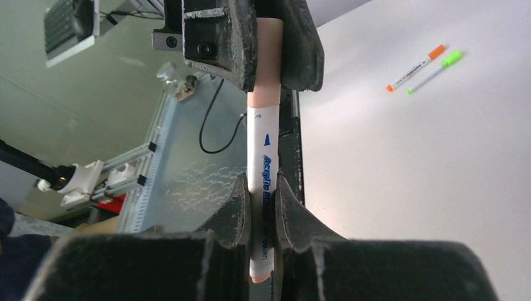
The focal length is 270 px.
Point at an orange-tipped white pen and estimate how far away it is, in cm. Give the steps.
Location: (439, 49)
Endpoints: (387, 90), (443, 46)
Apparent size = √((443 − 387)² + (90 − 46)²) = 71 px
Physical size ≈ 12.5 cm
Depth = focal length × physical size ÷ apparent size = 270 × 12.5 ÷ 71 = 47.5 cm
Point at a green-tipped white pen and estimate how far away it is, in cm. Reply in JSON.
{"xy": [454, 56], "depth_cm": 46.5}
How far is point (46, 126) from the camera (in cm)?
164.1
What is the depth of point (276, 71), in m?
0.104
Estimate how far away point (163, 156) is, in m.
0.822
